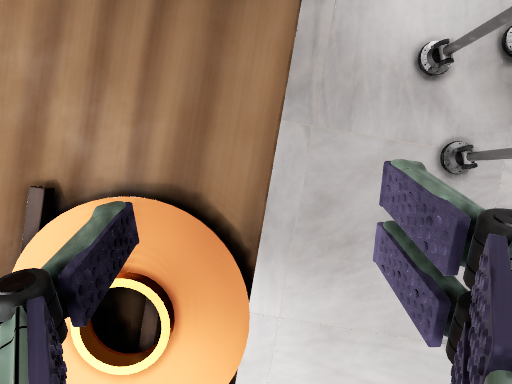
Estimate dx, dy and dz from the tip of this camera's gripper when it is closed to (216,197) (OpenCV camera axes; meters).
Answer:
(-0.032, -0.009, 0.148)

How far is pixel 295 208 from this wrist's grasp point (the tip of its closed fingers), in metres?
0.903

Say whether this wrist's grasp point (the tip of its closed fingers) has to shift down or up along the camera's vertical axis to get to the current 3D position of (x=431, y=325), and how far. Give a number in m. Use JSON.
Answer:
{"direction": "down", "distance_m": 0.025}

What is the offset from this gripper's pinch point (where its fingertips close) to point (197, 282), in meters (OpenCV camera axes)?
(-0.045, 0.056, 0.134)

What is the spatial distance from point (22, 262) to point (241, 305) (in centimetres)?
17.0

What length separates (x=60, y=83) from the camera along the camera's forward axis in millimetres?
270

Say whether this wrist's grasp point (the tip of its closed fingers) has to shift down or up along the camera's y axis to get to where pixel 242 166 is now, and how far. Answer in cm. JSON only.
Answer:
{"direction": "up", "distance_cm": 3.4}

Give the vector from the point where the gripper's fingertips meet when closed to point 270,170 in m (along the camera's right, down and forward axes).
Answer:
(0.011, -0.031, 0.148)

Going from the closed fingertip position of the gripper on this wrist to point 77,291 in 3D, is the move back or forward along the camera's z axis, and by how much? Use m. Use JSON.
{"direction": "back", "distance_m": 0.036}

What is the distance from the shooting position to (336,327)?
1048mm

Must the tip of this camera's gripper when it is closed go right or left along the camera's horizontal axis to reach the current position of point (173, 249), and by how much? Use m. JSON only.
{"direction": "left", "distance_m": 0.064}

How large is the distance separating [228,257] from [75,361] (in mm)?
144

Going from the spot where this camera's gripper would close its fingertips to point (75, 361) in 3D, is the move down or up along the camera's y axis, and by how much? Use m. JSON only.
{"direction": "down", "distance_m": 0.117}

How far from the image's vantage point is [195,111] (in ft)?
0.897

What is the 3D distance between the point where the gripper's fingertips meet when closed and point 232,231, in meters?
0.152

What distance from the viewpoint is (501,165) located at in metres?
1.029

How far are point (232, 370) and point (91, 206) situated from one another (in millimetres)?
167

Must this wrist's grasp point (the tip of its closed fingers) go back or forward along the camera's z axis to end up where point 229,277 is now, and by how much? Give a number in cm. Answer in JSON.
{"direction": "forward", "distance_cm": 13.5}

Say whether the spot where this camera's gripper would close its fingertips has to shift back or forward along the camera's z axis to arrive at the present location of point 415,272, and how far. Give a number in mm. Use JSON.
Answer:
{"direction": "back", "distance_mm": 21}

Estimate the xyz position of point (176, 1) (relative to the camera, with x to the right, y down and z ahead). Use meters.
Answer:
(-0.062, -0.149, 0.268)
